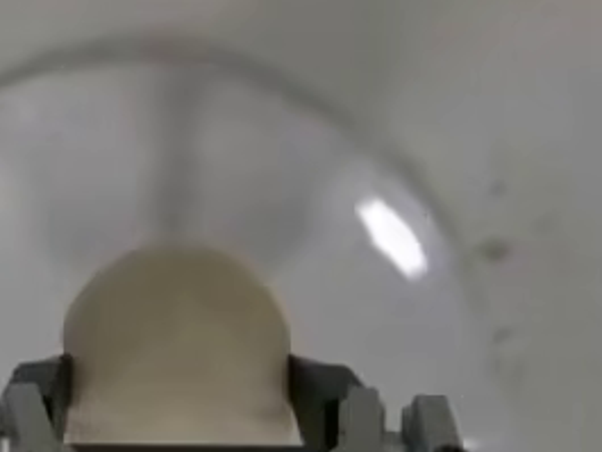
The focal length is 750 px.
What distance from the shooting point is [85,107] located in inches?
12.64

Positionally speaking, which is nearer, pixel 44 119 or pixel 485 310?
pixel 44 119

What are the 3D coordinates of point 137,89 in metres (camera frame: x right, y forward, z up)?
(-0.075, 0.330, 0.062)

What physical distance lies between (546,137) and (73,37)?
0.779 ft

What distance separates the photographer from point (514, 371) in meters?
0.390

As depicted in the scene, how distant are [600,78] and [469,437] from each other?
0.191m

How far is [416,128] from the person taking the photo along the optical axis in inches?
14.90

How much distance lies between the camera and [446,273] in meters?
0.375

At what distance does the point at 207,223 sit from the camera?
1.117 feet

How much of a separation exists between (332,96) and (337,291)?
0.093m

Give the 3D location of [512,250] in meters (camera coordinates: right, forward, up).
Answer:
(0.099, 0.392, -0.012)

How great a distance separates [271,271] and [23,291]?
0.113m

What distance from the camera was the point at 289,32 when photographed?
1.178 feet

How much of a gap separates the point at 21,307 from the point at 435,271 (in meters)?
0.193

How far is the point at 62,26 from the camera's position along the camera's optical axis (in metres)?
0.324

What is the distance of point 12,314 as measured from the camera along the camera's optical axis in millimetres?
312

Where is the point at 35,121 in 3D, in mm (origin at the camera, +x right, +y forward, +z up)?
(-118, 313, 46)

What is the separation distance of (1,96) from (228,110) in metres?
0.104

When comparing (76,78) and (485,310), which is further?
(485,310)

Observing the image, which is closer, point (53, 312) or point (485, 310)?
point (53, 312)

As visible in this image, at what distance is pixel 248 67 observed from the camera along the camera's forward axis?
352mm
